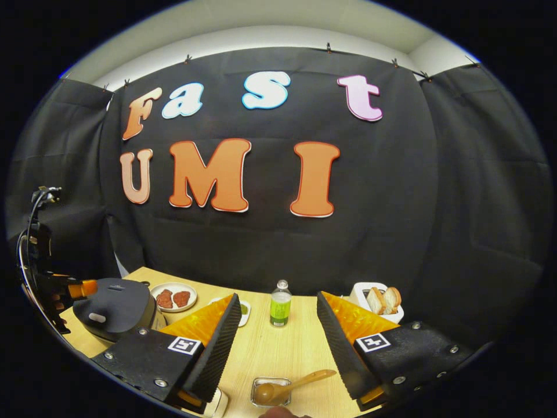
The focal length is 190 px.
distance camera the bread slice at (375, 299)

39.5 cm.

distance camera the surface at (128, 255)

80.8 cm.

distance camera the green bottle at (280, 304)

47.0 cm.

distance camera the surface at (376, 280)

71.2 cm.

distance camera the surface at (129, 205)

79.3 cm.

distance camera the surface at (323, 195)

68.3 cm.

